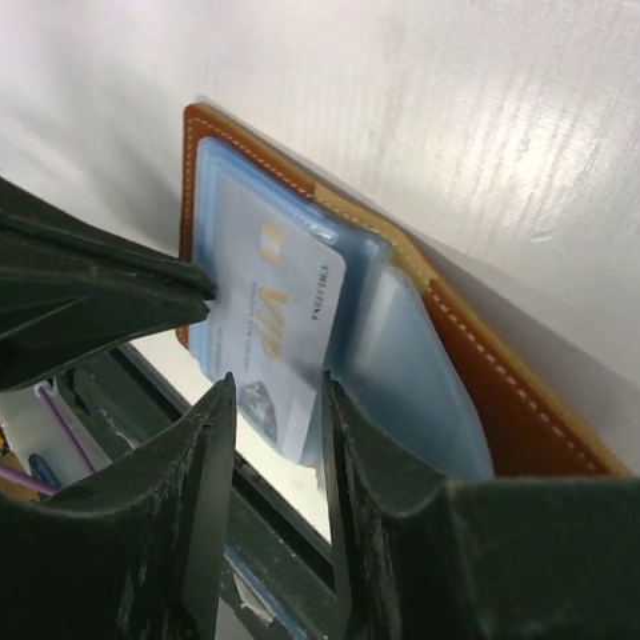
sideways offset the card holder at x=534, y=436 vs gripper
No need to be exact.
Answer:
Right: 6 centimetres.
Find the distance between the card holder at x=534, y=436 and the camera. No need to be exact.
Answer:
11 centimetres.
